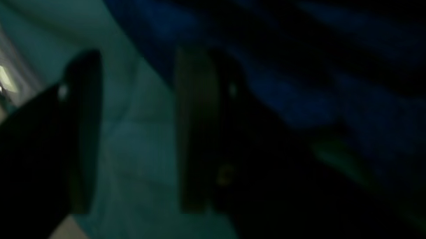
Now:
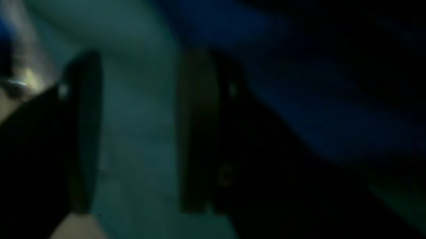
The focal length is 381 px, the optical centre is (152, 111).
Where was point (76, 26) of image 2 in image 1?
[33, 10]
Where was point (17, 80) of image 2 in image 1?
out of view
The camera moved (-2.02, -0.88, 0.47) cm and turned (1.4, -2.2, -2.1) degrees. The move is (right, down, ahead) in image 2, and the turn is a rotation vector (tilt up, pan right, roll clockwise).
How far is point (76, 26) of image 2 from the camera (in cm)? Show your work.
In image 1: (33, 10)
Lens distortion: small
With the camera's turn undone = (33, 10) rotated by (-1.4, 2.2, 2.1) degrees = (53, 17)
Shift in x = 53 - 76 = -23 px
Pixels from centre = 53 - 152 = -99 px
Depth = (focal length · move right - pixels from centre · move ahead) / shift = (381 · (-2.02) - (-99) · 0.47) / (-23) = (-769.62 - (-46.53)) / (-23) = -723.09 / (-23) = 31.4 cm
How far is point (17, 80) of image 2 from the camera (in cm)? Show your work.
In image 1: out of view, so can't triangulate
Estimated depth ≈ 44.1 cm
